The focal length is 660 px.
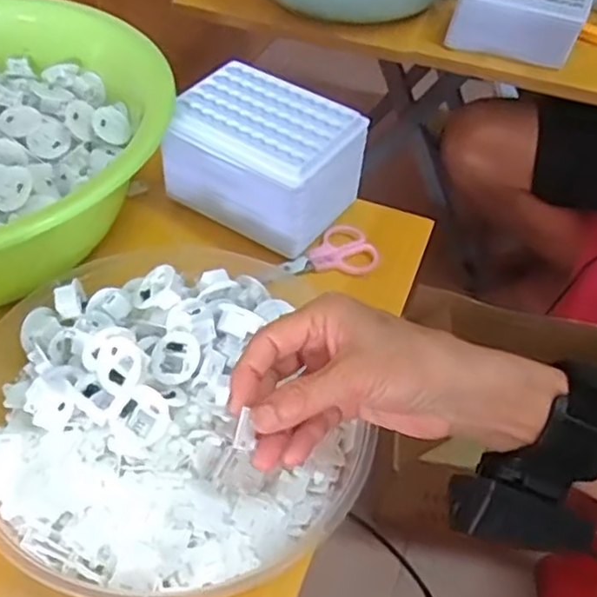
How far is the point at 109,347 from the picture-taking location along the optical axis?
14.92 inches

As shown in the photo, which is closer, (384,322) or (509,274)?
(384,322)

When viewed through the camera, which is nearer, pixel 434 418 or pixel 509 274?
pixel 434 418

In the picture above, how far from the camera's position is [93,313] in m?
0.406

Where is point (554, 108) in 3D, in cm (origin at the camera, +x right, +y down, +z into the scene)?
(29.4, -22.0, 77.9)

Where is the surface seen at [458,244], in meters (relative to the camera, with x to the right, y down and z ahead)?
(0.265, -0.090, 1.115)

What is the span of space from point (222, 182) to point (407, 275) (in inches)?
7.94

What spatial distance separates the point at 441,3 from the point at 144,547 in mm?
734

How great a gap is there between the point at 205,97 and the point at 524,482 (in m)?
0.342

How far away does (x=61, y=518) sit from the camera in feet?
1.086

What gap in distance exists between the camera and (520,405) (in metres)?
0.322

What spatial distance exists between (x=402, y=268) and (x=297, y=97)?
0.608 feet

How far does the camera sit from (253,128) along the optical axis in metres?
0.471

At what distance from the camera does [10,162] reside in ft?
1.540

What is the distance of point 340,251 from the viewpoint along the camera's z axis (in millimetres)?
514

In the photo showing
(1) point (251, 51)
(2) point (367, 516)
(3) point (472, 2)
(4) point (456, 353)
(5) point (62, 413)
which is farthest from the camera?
(1) point (251, 51)

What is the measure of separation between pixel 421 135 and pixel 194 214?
54.6cm

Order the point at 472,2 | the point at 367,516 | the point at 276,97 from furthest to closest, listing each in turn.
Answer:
the point at 367,516 → the point at 472,2 → the point at 276,97

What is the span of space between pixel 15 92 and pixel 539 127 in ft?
1.944

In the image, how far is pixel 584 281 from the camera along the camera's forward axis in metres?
0.976

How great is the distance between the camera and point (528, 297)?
3.450ft

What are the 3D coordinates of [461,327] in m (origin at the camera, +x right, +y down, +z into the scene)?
(0.197, 0.035, 0.815)
